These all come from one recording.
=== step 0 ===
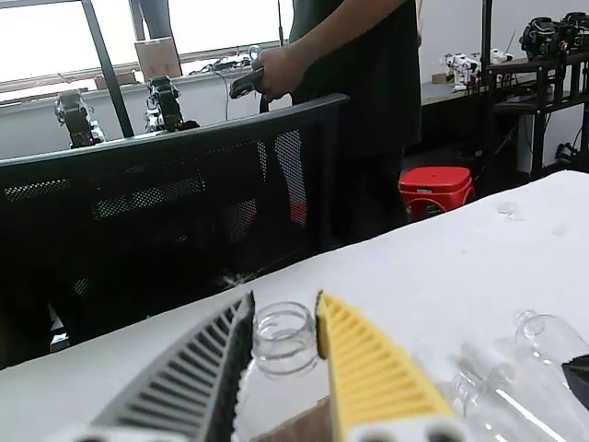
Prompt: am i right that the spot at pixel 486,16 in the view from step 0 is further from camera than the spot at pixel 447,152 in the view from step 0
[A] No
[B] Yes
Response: A

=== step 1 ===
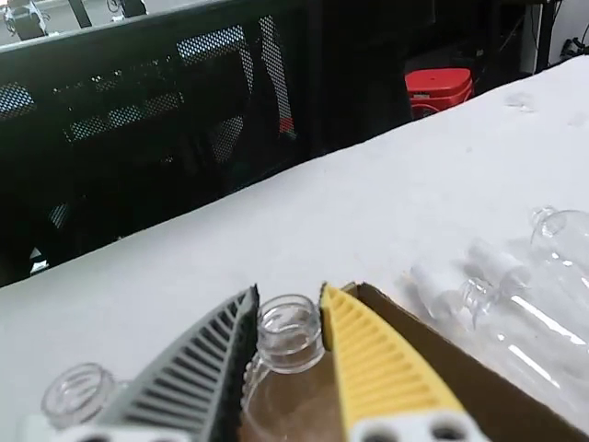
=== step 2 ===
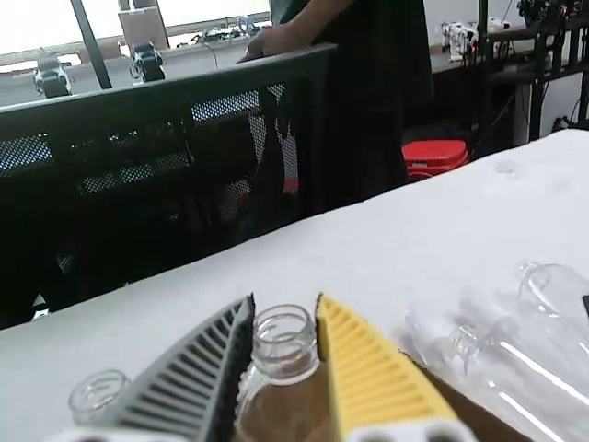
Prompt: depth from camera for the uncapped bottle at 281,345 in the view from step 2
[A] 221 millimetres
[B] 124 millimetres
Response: B

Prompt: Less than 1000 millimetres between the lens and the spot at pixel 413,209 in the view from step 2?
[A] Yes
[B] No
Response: A

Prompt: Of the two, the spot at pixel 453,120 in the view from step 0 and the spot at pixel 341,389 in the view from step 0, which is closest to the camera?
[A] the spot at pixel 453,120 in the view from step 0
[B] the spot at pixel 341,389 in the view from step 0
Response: B

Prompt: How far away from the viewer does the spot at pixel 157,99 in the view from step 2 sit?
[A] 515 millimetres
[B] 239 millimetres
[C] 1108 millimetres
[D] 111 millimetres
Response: A

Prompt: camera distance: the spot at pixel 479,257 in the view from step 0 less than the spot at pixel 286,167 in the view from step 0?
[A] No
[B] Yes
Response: B

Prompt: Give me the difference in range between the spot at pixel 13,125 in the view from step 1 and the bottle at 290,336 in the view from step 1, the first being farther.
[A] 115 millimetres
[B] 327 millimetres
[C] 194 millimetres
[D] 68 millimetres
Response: B

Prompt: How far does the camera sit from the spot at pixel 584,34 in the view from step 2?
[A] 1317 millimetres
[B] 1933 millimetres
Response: B

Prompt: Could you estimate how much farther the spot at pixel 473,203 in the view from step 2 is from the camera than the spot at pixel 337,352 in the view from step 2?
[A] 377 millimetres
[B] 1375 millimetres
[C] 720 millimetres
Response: A

